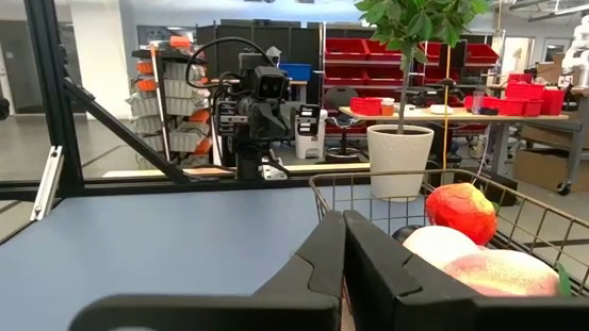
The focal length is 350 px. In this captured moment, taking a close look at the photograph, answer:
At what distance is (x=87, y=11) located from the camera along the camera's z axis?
4.492 metres

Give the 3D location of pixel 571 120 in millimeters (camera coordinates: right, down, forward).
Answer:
(2247, -363, 2676)

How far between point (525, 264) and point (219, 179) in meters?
0.632

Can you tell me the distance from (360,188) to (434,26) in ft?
1.130

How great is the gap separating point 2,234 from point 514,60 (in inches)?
216.92

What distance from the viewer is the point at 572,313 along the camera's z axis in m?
0.033

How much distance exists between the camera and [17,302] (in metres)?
0.390

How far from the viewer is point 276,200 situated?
67.5 centimetres

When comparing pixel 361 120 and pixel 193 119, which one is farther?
pixel 193 119

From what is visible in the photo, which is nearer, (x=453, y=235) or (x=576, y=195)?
(x=453, y=235)

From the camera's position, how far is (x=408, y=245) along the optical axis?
0.294m

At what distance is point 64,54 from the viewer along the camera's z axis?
655 millimetres

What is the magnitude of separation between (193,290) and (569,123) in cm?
334.6

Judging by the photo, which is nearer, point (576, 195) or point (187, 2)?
point (576, 195)

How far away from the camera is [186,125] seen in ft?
9.317

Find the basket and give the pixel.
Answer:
(465, 227)

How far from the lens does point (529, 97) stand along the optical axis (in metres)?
2.491

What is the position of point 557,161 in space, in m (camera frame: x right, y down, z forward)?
(2.268, -0.037, 2.851)
